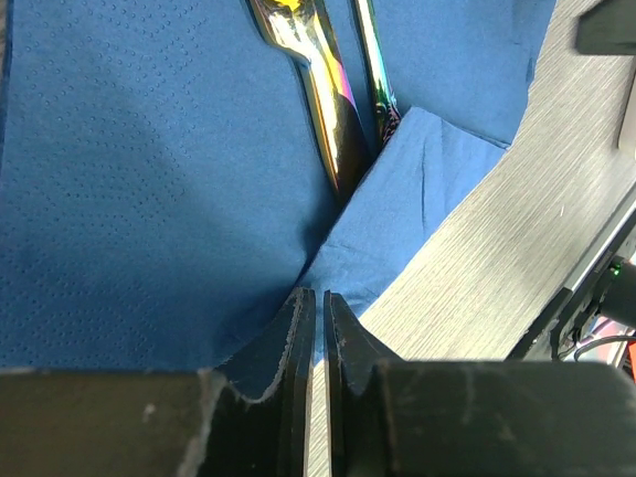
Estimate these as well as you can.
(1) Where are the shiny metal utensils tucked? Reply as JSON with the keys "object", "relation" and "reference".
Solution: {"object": "shiny metal utensils", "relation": "in", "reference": "folded blue napkin"}
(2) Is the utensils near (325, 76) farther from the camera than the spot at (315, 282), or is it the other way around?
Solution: spot at (315, 282)
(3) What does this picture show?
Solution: It shows a close view of a black two-fingered gripper over a folded blue napkin holding iridescent metal utensils, on a pale wood-grain surface.
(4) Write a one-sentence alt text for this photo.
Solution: Shiny rainbow-tinted metal utensils are tucked into a folded blue napkin as a black gripper hovers close by.
